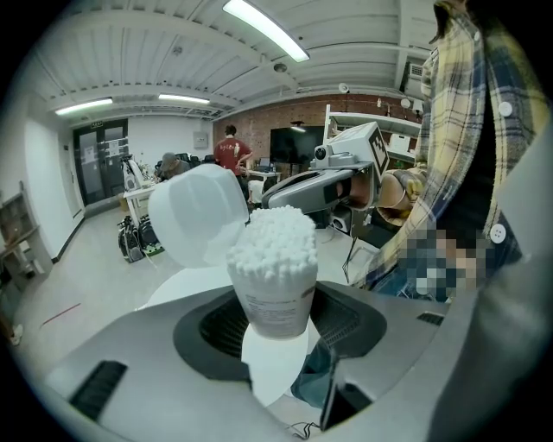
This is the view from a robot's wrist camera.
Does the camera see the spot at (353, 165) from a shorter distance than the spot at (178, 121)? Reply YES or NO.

YES

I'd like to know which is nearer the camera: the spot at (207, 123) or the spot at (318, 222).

spot at (318, 222)

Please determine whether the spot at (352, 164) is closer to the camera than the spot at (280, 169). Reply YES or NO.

YES

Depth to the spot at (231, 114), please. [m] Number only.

3.32

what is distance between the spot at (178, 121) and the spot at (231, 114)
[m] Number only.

1.83

